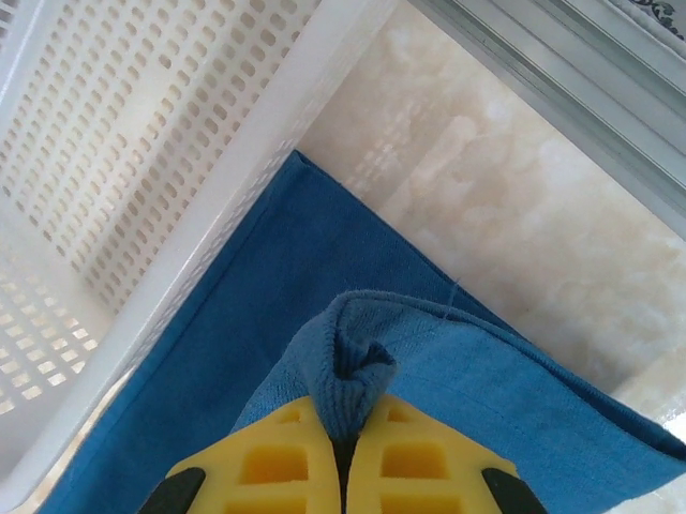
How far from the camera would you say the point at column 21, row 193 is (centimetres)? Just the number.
30.3
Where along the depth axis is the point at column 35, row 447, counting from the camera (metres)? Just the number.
0.181
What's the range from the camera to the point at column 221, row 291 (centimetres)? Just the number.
25.7
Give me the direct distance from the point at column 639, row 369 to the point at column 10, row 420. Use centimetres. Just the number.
31.9
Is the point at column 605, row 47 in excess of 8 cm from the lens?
Yes
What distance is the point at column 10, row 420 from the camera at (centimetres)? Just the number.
22.3
